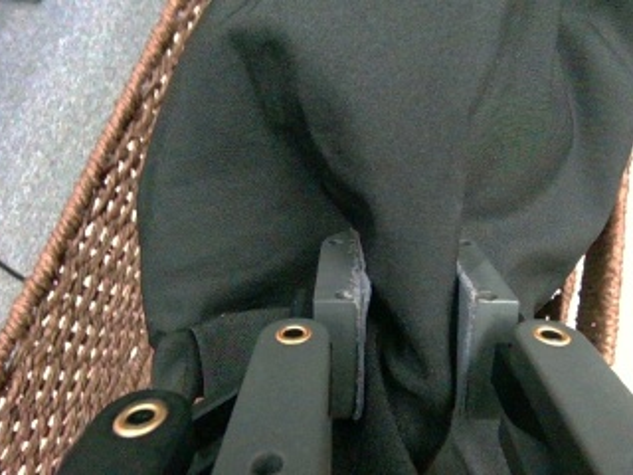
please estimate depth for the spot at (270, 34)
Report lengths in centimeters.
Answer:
It's roughly 8.2 cm from the lens.
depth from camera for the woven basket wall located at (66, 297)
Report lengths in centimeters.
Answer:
Close to 23.9 cm.
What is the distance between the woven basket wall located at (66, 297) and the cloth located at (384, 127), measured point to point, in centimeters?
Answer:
About 22.2 cm apart.
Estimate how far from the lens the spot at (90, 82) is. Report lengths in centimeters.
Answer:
That's 129.4 cm.
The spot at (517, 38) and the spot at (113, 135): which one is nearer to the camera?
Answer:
the spot at (517, 38)
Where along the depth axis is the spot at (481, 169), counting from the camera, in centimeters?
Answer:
It's roughly 9.2 cm from the lens.
